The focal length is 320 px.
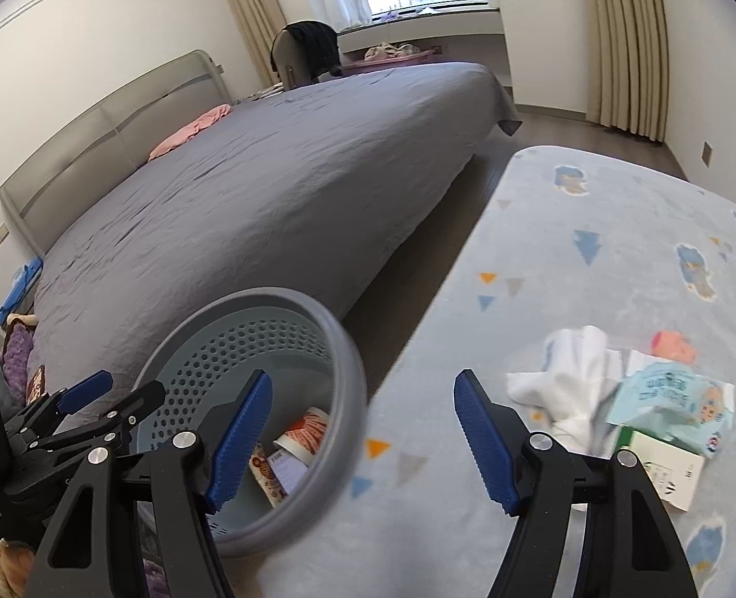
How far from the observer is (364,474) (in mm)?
191

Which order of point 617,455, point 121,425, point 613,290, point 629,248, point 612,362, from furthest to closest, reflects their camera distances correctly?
point 629,248 > point 613,290 > point 612,362 > point 121,425 > point 617,455

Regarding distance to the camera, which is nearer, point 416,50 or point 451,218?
point 451,218

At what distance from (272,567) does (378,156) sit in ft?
2.162

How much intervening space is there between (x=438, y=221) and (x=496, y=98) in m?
0.589

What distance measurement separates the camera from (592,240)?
276 millimetres

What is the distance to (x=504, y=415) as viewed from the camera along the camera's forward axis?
86 mm

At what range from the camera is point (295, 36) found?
1.513m

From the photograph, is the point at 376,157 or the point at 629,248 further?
the point at 376,157

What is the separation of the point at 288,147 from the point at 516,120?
1.011 m

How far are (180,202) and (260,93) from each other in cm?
215.5

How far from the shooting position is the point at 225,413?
8.7 centimetres

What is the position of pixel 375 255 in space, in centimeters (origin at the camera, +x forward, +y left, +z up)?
(67.5, -1.5, 9.1)

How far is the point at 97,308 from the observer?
40.8cm

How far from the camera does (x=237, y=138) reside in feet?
3.060

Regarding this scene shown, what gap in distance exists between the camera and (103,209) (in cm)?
114.9

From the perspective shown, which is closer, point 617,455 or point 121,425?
point 617,455

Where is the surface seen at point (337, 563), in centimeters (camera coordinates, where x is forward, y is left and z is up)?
(15.0, 1.8, -16.7)

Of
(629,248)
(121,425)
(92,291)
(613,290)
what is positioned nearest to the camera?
(121,425)

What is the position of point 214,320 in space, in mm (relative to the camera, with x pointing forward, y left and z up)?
(339, 177, -24)

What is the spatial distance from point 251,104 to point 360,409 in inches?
84.81

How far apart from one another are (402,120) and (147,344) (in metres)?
0.681

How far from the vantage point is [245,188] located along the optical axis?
1.727ft
